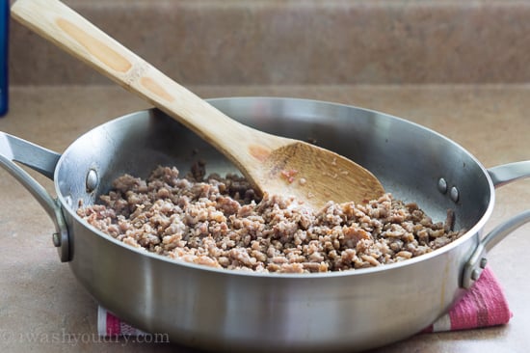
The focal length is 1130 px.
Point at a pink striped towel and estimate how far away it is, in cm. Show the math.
Location: (462, 313)
Edge pixels: (97, 328), (508, 308)
Size in pixels = √((508 - 97)² + (328 - 308)²) = 411 px
Real size ≈ 25.1 cm
Distance = focal length · real size / size in pixels = 1130 · 25.1 / 411 = 69.0 cm
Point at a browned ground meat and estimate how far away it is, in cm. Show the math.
Location: (260, 225)
Edge pixels: (78, 210), (457, 236)
Size in pixels = √((457 - 78)² + (236 - 210)²) = 380 px
Real size ≈ 24.9 cm
Distance = focal length · real size / size in pixels = 1130 · 24.9 / 380 = 74.0 cm
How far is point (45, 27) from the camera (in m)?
0.774
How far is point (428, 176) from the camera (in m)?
0.813
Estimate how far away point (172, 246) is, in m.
0.712
